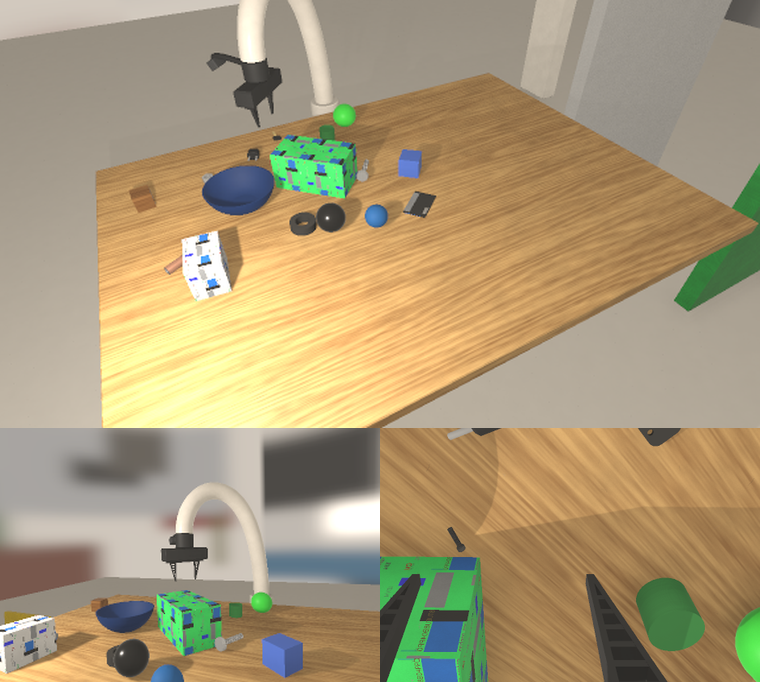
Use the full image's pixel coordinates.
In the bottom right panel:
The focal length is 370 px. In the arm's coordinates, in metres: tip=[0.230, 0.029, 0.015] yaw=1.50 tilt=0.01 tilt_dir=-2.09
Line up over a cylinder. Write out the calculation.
Cylinder: at (669, 615)
Going straight down, the gripper lands at: (513, 473)
Offset right in the image ≈ 0.112 m
Offset up in the image ≈ -0.093 m
Image right, in the arm's axes = (cos(yaw), sin(yaw)) = (cos(1.50), sin(1.50)) = (0.071, 0.997)
Image up, in the arm's axes = (-sin(yaw), cos(yaw)) = (-0.997, 0.071)
Move = offset right * image right + offset up * image up = 0.112 * (0.071, 0.997) + (-0.093) * (-0.997, 0.071) = (0.101, 0.105) m
Target = tip + move = (0.230, 0.029) + (0.101, 0.105) = (0.331, 0.134) m
Distance to move = sqrt(0.101^2 + 0.105^2) = 0.146 m
Lined up before the move (within 0.02 m)? 0.146 >= 0.02, so no
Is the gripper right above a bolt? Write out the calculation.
Bolt: at (456, 540)
Going straight down, the gripper lands at: (513, 473)
Offset right in the image ≈ -0.042 m
Offset up in the image ≈ -0.052 m
Image right, in the arm's axes = (cos(yaw), sin(yaw)) = (cos(1.50), sin(1.50)) = (0.071, 0.997)
Image up, in the arm's axes = (-sin(yaw), cos(yaw)) = (-0.997, 0.071)
Move = offset right * image right + offset up * image up = -0.042 * (0.071, 0.997) + (-0.052) * (-0.997, 0.071) = (0.049, -0.046) m
Target = tip + move = (0.230, 0.029) + (0.049, -0.046) = (0.279, -0.017) m
Distance to move = sqrt(0.049^2 + (-0.046)^2) = 0.067 m
Lined up (within 0.02 m)? 0.067 >= 0.02, so no
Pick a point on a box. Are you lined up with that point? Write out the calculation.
Box: at (431, 634)
Going straight down, the gripper lands at: (513, 473)
Offset right in the image ≈ -0.046 m
Offset up in the image ≈ -0.069 m
Image right, in the arm's axes = (cos(yaw), sin(yaw)) = (cos(1.50), sin(1.50)) = (0.071, 0.997)
Image up, in the arm's axes = (-sin(yaw), cos(yaw)) = (-0.997, 0.071)
Move = offset right * image right + offset up * image up = -0.046 * (0.071, 0.997) + (-0.069) * (-0.997, 0.071) = (0.066, -0.051) m
Target = tip + move = (0.230, 0.029) + (0.066, -0.051) = (0.296, -0.022) m
Distance to move = sqrt(0.066^2 + (-0.051)^2) = 0.083 m
Lined up (within 0.02 m)? 0.083 >= 0.02, so no
